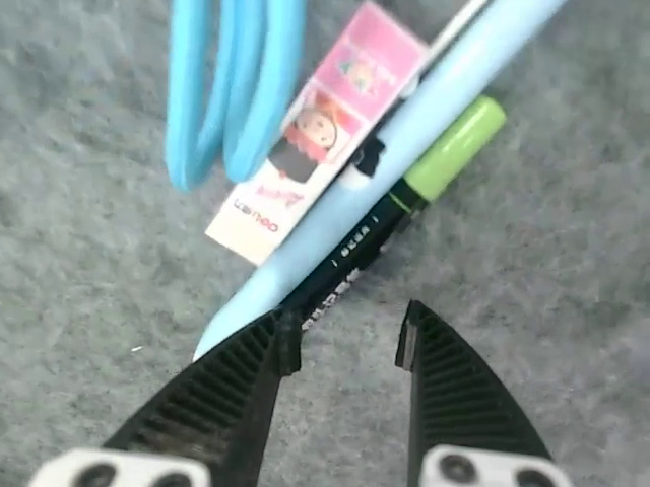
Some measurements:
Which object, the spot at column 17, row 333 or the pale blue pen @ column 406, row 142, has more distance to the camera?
The more distant is the spot at column 17, row 333.
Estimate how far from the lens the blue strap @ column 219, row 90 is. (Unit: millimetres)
It's 96 mm away.
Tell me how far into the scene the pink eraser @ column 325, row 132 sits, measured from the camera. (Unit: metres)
About 0.093 m.
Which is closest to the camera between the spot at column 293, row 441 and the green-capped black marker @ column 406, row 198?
The green-capped black marker @ column 406, row 198 is closest.
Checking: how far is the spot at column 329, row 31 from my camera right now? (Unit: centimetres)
Close to 10.1 cm.
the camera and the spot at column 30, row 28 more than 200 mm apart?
No.
